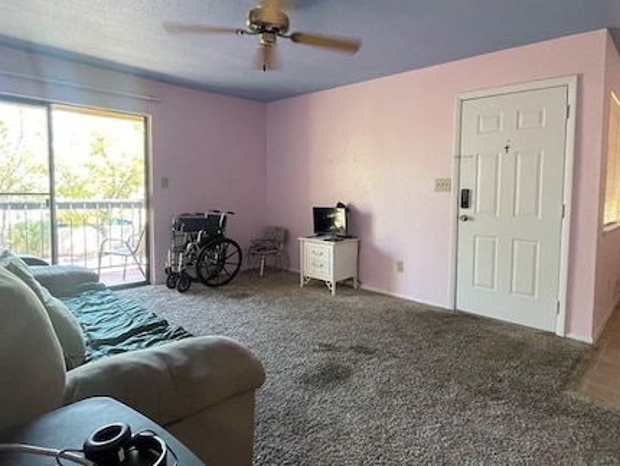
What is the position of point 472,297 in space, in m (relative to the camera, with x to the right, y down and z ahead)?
(1.53, 0.60, 3.46)

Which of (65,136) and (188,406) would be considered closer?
(188,406)

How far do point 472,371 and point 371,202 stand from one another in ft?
7.53

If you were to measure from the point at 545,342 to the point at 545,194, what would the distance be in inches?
45.8

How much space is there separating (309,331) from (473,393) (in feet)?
4.62

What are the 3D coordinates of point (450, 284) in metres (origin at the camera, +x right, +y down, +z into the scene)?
(1.38, 0.50, 3.61)

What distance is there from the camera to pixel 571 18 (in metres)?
2.34

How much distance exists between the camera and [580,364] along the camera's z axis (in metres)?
2.42

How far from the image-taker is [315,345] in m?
2.93

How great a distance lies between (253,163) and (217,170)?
1.78ft

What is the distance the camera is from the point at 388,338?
3013mm

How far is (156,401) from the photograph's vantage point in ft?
4.12

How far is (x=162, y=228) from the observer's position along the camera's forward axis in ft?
16.1

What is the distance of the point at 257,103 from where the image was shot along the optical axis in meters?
5.50

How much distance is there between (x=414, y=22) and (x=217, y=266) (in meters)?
3.41

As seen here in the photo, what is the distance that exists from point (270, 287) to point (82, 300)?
228 cm

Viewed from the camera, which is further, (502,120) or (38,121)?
(38,121)

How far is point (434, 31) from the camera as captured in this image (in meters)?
2.74

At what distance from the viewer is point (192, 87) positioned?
4880 millimetres

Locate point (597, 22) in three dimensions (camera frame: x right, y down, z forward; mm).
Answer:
(2014, -1475, 2354)

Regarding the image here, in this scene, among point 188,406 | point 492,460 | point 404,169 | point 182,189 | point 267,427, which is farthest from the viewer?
point 182,189

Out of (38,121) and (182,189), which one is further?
(182,189)

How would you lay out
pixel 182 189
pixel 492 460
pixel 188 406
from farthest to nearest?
pixel 182 189, pixel 492 460, pixel 188 406
